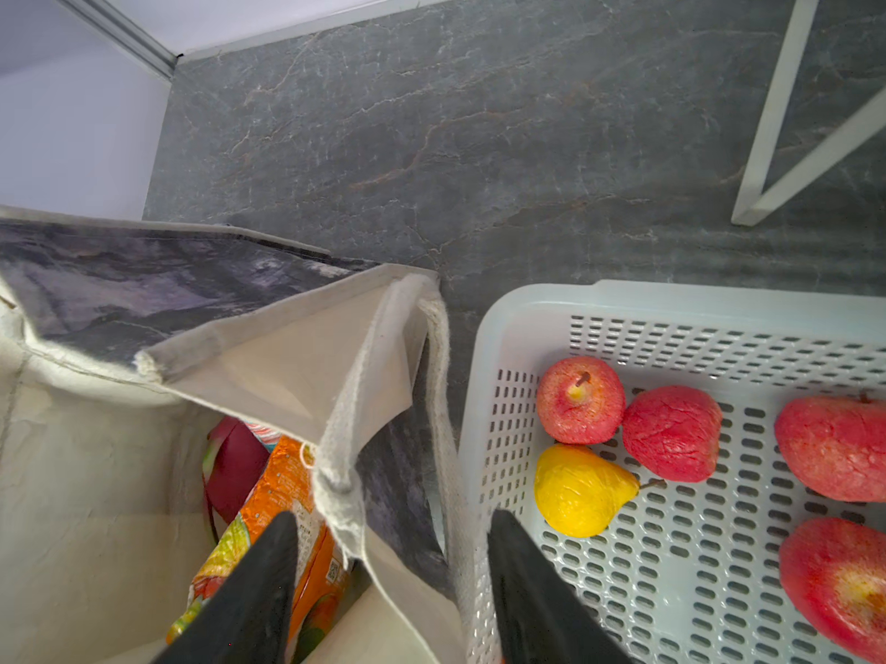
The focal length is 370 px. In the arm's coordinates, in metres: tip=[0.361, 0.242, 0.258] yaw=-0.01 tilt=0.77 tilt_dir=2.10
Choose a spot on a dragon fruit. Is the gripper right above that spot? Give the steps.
Dragon fruit: at (235, 460)
Where the gripper would land: (507, 443)
Offset right in the picture ≈ -0.208 m
Offset up in the picture ≈ -0.018 m
Picture right, in the arm's axes = (cos(yaw), sin(yaw)) = (cos(-0.01), sin(-0.01)) = (1.000, -0.010)
Picture up, in the arm's axes = (-sin(yaw), cos(yaw)) = (0.010, 1.000)
Move = offset right × picture right + offset up × picture up = -0.208 × (1.000, -0.010) + (-0.018) × (0.010, 1.000) = (-0.208, -0.016) m
Target = tip + move = (0.361, 0.242) + (-0.208, -0.016) = (0.153, 0.226) m
Distance to move = √((-0.208)² + (-0.016)²) = 0.209 m
Lined up (within 0.02 m)? 0.209 ≥ 0.02, so no
